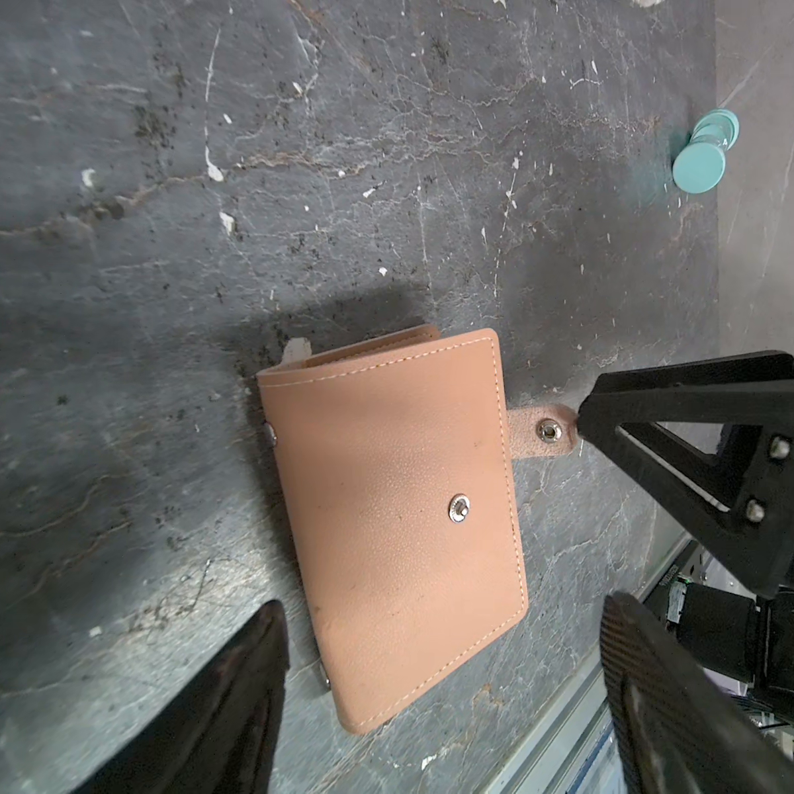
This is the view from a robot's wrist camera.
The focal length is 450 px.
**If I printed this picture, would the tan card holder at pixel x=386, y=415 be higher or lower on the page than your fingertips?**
higher

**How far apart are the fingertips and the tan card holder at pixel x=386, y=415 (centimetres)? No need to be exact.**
about 6 cm

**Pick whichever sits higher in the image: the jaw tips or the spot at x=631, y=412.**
the spot at x=631, y=412

